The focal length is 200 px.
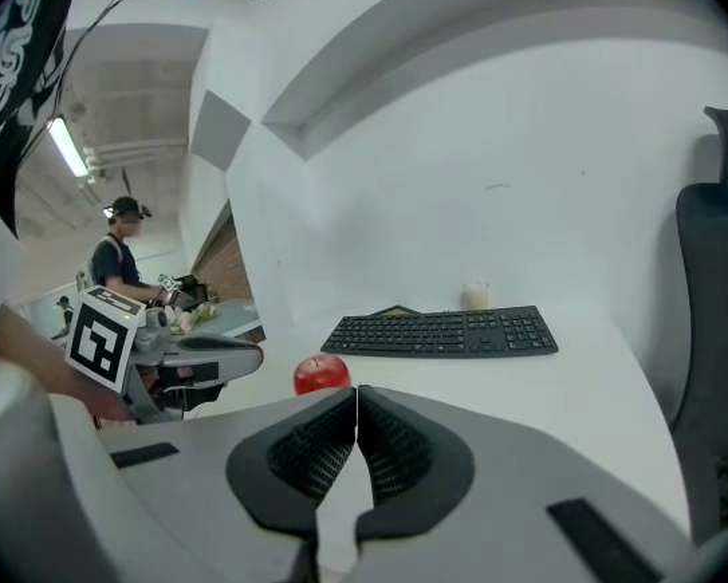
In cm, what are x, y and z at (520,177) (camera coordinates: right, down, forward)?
(32.4, -23.0, 32.3)

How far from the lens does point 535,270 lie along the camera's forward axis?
36.1cm

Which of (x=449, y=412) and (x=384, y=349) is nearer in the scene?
(x=449, y=412)

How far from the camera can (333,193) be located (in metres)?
0.650

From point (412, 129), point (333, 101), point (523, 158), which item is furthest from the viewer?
point (333, 101)

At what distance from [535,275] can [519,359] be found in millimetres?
204

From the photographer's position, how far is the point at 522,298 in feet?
1.293

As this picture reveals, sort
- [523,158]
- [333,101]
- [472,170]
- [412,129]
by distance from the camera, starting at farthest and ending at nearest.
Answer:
[333,101] > [412,129] > [472,170] > [523,158]

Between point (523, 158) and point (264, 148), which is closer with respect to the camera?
point (523, 158)

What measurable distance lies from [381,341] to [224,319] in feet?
3.651

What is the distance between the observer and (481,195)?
38.6cm

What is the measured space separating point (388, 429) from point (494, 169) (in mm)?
497

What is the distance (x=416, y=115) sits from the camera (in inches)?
15.85

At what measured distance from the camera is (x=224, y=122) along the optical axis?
52.6 cm

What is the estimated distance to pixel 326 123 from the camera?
1.863 ft

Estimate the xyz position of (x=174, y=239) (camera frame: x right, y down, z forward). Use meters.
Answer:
(-4.863, -1.317, 3.940)

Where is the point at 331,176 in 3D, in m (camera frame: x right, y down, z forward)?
(-0.108, -0.395, 0.629)

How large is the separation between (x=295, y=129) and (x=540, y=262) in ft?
2.964

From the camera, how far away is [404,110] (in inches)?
16.27

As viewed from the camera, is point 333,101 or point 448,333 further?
point 333,101

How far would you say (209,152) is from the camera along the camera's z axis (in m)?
0.674

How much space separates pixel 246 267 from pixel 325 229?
1.556 ft

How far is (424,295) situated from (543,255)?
30.8 cm
